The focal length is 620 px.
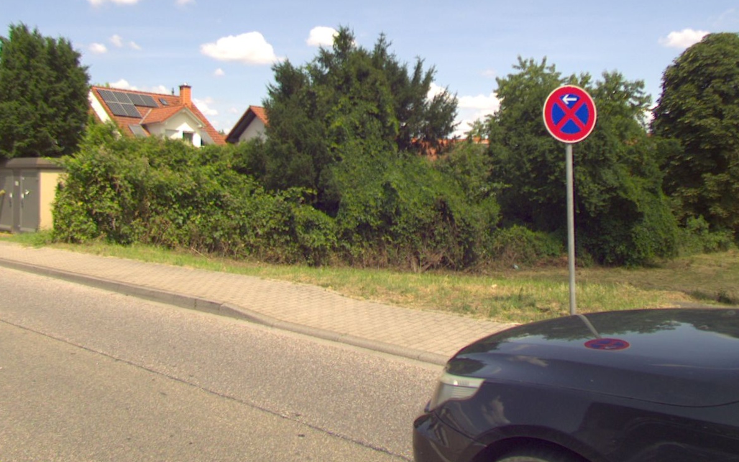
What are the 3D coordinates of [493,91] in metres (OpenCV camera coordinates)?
(6.24, -6.82, 30.80)

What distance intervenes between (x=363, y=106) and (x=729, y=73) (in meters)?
23.9

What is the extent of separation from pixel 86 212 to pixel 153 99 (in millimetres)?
32958

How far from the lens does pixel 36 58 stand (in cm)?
1861

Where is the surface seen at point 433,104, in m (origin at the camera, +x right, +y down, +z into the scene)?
(2.42, -4.64, 23.19)

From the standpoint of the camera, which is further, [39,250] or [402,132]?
[402,132]

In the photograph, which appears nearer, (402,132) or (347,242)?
(347,242)

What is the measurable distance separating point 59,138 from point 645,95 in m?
26.3

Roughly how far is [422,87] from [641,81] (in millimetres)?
13530

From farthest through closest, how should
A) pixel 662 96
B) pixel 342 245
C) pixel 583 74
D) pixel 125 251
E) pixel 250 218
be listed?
pixel 662 96 → pixel 583 74 → pixel 342 245 → pixel 250 218 → pixel 125 251

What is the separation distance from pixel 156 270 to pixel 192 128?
33387mm

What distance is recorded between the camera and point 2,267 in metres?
12.1

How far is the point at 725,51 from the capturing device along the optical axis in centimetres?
3365

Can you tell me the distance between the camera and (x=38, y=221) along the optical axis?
17513mm

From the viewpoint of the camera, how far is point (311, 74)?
21.1m

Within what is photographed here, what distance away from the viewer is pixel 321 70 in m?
20.5

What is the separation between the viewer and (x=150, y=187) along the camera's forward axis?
16.0 metres

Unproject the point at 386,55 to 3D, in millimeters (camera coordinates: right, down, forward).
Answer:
(593, -6090, 21710)

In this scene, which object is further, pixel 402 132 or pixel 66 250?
pixel 402 132

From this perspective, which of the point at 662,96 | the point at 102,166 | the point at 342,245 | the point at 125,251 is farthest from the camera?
the point at 662,96

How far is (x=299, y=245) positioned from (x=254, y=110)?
3348cm

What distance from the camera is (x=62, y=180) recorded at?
58.8 feet

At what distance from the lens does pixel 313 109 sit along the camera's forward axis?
20.4 m
